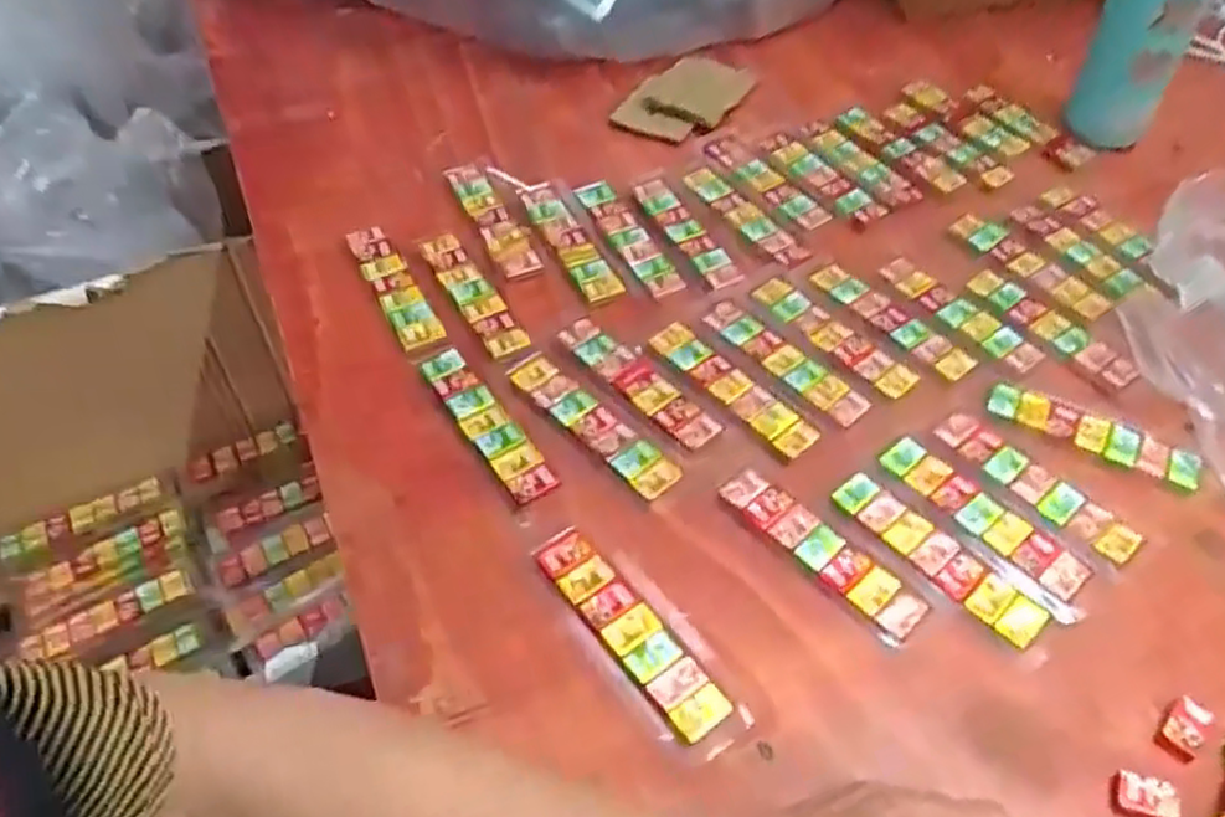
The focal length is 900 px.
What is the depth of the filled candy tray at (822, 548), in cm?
45.8
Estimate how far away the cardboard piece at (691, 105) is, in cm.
71.4
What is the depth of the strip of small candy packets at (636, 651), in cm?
42.4
